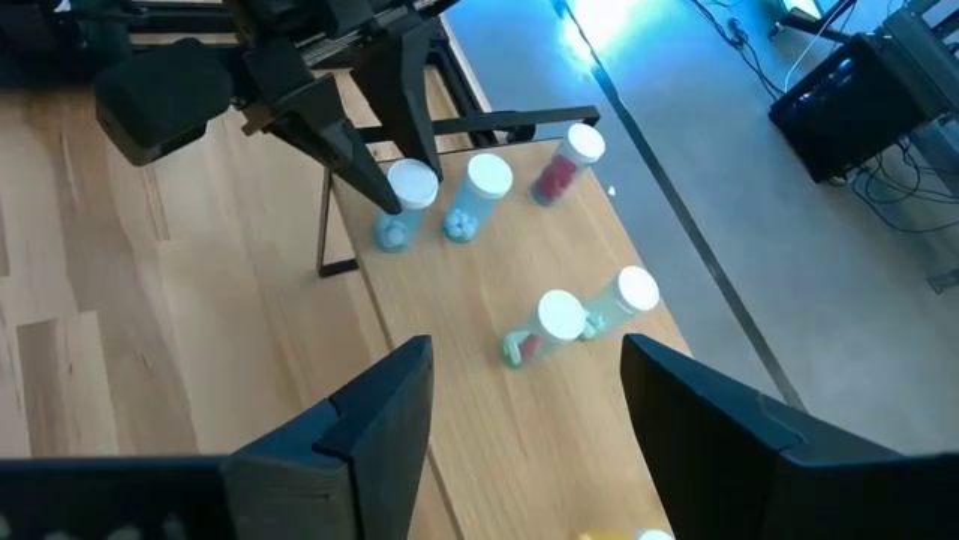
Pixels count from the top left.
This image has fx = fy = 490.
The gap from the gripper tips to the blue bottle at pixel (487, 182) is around 171 mm.
